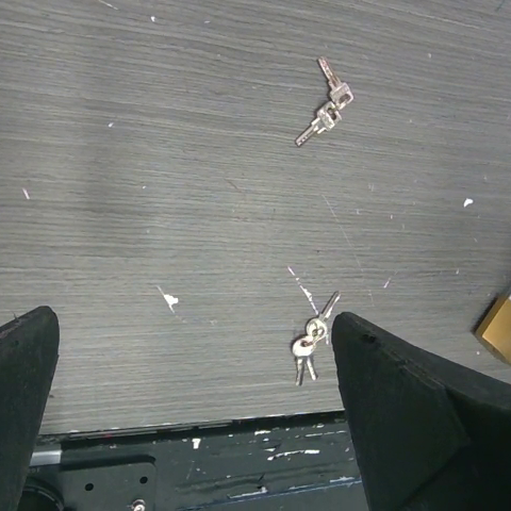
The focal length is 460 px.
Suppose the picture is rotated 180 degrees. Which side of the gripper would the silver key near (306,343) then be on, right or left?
Left
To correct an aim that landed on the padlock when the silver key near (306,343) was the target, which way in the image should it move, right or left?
Left
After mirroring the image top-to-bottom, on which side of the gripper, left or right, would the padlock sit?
Right
